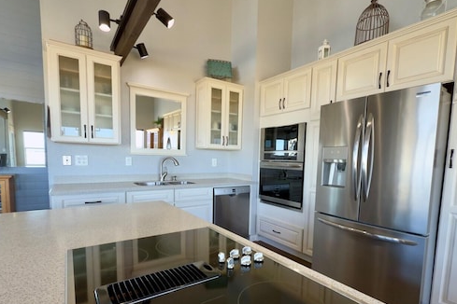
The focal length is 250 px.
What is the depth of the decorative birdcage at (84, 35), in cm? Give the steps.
Opposite edges: (82, 19), (82, 47)
Real span ≈ 27.4 cm
Span in pixels = 47 - 19 = 28 px
Depth = focal length · real span / span in pixels = 250 · 27.4 / 28 = 244.6 cm
